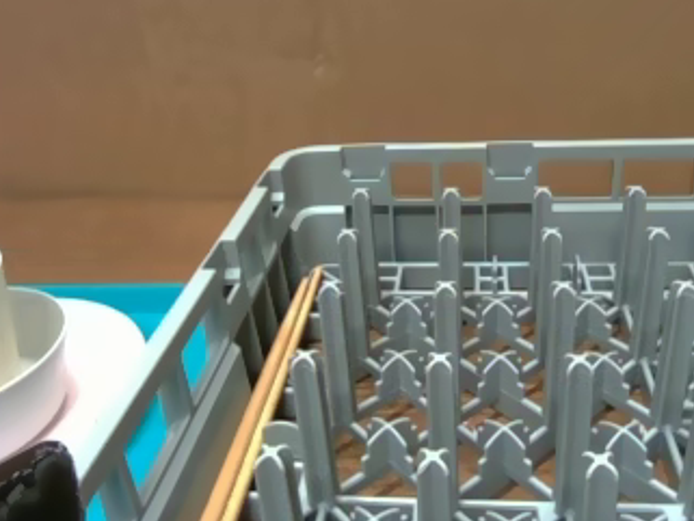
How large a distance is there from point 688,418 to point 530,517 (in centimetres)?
10.1

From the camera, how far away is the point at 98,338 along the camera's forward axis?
43.4 centimetres

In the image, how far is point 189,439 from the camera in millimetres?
295

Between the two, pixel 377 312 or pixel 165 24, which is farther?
pixel 165 24

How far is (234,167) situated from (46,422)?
321 mm

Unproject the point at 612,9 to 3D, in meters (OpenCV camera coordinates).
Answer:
(0.204, -0.192, 0.511)

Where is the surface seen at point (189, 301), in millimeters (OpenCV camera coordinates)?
(-65, 17, 302)

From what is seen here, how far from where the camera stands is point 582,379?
28.8 cm

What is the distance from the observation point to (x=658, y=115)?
21.33 inches

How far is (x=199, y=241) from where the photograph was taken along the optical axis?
587mm

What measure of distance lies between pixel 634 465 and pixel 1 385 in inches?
12.06

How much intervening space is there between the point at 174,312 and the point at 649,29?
0.423m

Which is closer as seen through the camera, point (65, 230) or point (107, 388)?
point (107, 388)

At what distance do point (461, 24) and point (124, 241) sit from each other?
0.328 metres

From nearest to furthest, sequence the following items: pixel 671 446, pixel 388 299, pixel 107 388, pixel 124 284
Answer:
pixel 671 446
pixel 107 388
pixel 388 299
pixel 124 284

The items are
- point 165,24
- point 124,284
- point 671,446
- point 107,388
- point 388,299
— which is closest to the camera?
point 671,446

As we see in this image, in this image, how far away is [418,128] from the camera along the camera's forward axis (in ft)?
1.939

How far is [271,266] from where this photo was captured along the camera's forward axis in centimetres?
41.8

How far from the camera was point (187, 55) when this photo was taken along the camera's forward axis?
0.602 metres

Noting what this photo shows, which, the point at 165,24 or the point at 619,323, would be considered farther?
the point at 165,24

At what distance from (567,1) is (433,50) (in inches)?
4.36

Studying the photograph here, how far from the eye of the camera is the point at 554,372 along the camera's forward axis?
1.168 feet

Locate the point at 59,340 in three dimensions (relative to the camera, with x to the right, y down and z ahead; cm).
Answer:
(-14.6, 4.0, 37.6)
